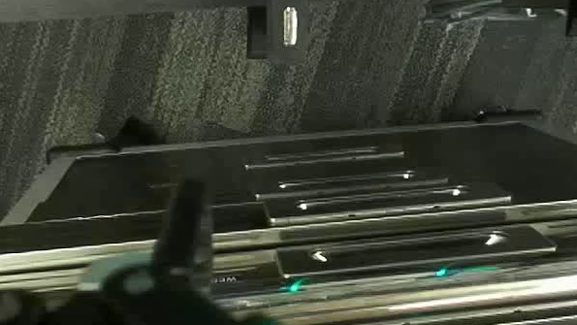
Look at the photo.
> What's the distance from my viewpoint to the spot at pixel (x=332, y=81)? Write numbers in words.
Four feet
> For the log: distance between the spot at pixel (x=240, y=59) and the spot at pixel (x=421, y=30)? Write numbers in words.
One foot
> Can you tell me whether the spot at pixel (x=85, y=9) or the spot at pixel (x=399, y=69) is closer to the camera?
The spot at pixel (x=85, y=9)
> What's the camera depth reading for the spot at pixel (x=240, y=59)? Write numbers in words.
Four feet
> what is distance between the spot at pixel (x=415, y=74) and the spot at pixel (x=108, y=136)
Write numbers in words.
Two feet
